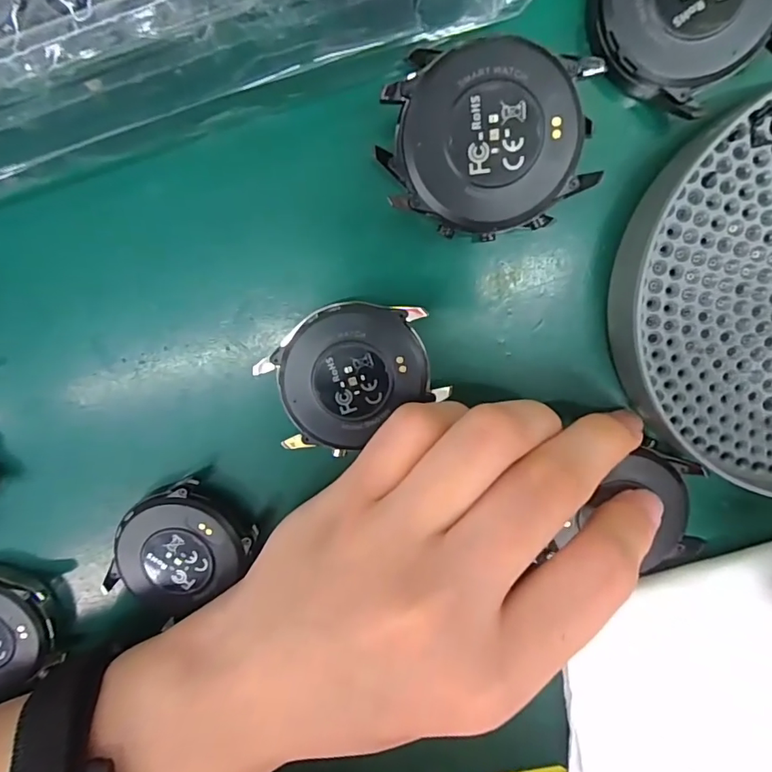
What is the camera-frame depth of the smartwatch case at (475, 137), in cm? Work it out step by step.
Edge pixels: (374, 147), (582, 146)
Actual size across the line of sight ≈ 5.3 cm
Size in pixels = √((582 − 374)² + (147 − 146)²) = 208 px
Focal length ≈ 500 px
Depth = focal length × actual size / size in pixels = 500 × 5.3 / 208 = 12.7 cm
